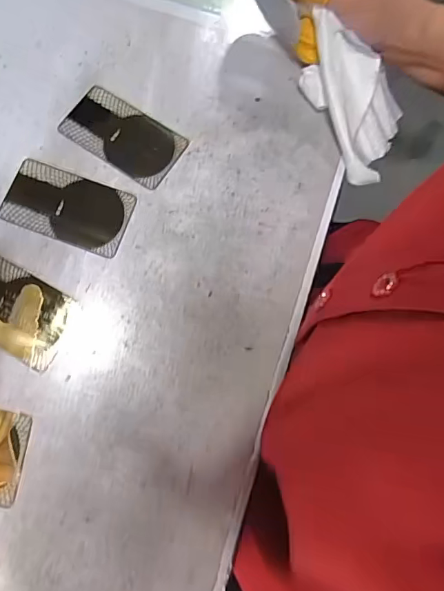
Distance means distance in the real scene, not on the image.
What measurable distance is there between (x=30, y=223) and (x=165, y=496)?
0.185 m

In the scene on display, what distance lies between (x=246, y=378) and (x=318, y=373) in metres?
0.076

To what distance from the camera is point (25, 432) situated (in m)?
0.270

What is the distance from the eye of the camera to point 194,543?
279 mm

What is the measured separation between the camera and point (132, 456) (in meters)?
0.280

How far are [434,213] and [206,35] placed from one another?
0.236 meters

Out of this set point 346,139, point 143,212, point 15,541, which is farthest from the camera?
point 346,139

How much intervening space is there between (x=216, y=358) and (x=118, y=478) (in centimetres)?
8.9

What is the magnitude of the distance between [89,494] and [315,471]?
135mm

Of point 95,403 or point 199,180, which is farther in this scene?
point 199,180

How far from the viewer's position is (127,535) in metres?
0.273

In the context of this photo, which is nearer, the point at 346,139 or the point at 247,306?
the point at 247,306

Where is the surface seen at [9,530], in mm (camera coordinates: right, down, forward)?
(-119, 128, 260)

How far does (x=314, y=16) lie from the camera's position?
314mm

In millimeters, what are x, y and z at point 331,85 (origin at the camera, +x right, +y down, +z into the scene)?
(76, -152, 331)

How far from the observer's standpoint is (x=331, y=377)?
0.732 feet

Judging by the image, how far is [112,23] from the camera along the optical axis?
334mm

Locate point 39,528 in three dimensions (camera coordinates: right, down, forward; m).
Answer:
(-0.103, 0.127, 0.264)

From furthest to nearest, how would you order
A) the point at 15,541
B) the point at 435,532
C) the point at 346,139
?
the point at 346,139
the point at 15,541
the point at 435,532

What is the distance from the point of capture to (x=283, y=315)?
311 mm

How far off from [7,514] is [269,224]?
237 millimetres

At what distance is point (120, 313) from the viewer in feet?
0.962

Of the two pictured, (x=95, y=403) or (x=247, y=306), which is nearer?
(x=95, y=403)
